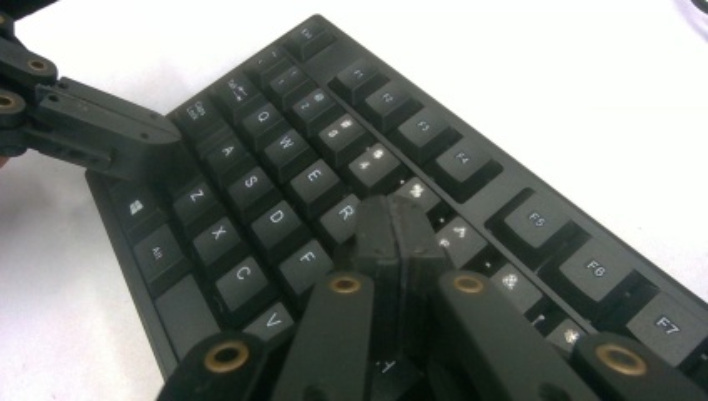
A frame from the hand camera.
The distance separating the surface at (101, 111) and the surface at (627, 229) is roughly 183 millimetres.
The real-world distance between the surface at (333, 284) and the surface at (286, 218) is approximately 56 millimetres.
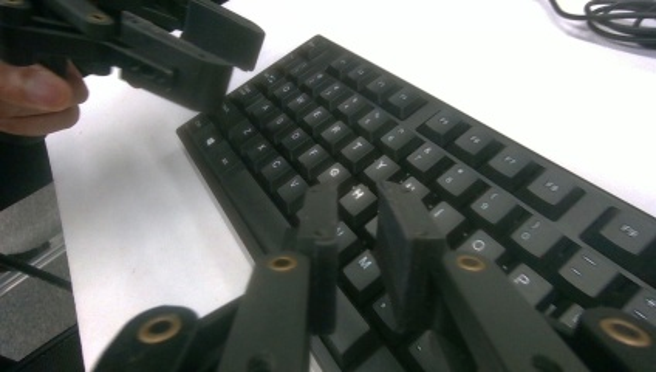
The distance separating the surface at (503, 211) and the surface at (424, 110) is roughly 71 millimetres.
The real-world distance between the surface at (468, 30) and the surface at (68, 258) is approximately 309 millimetres.
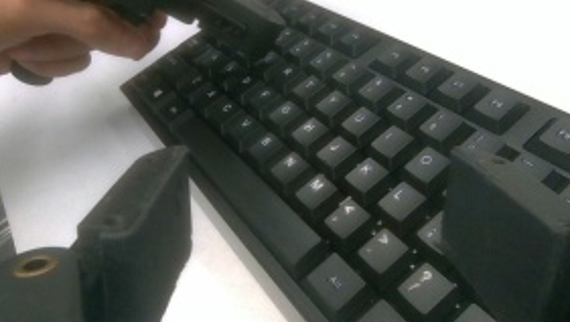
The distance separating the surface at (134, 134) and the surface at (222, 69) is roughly 70 millimetres.
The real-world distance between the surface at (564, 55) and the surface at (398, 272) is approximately 151 millimetres.
